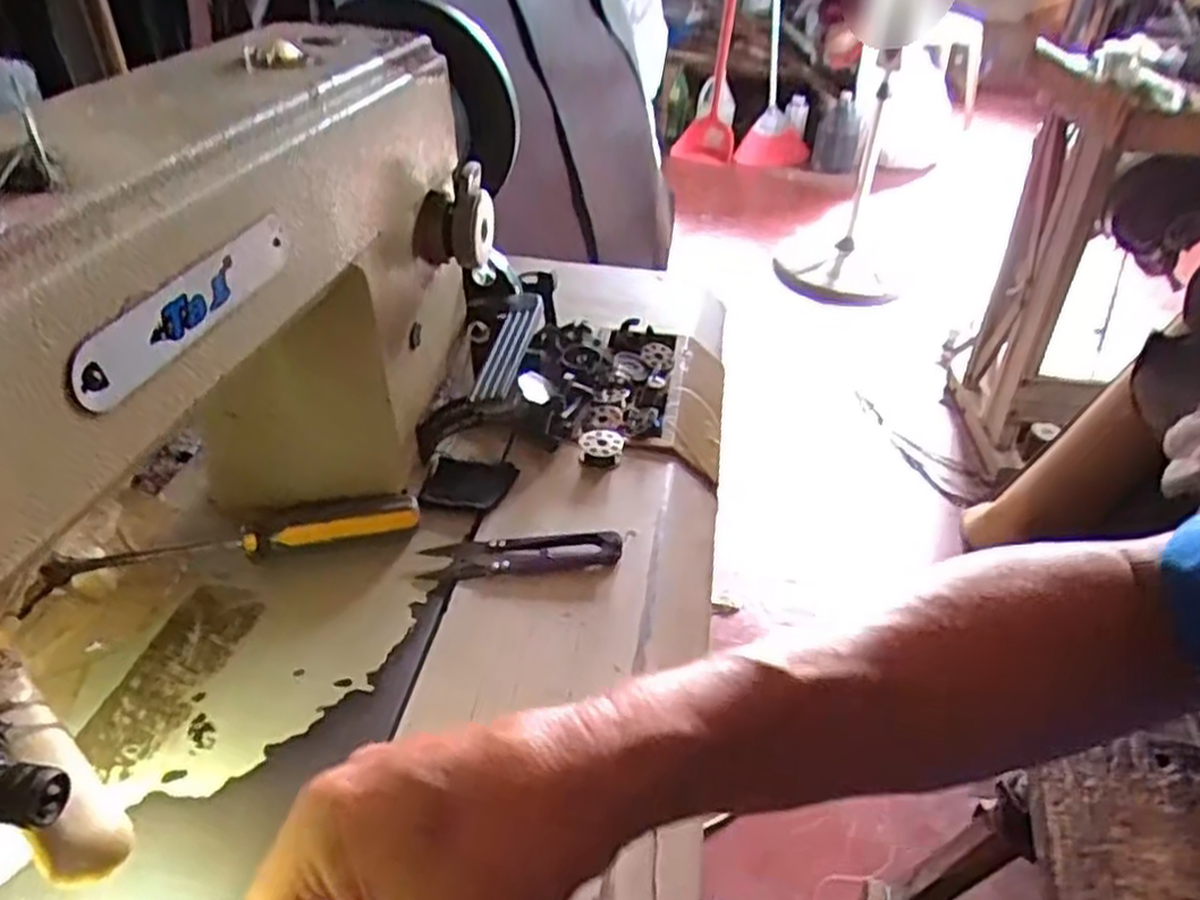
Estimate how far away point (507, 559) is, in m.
0.413
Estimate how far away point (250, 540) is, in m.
0.399
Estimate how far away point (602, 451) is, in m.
0.478
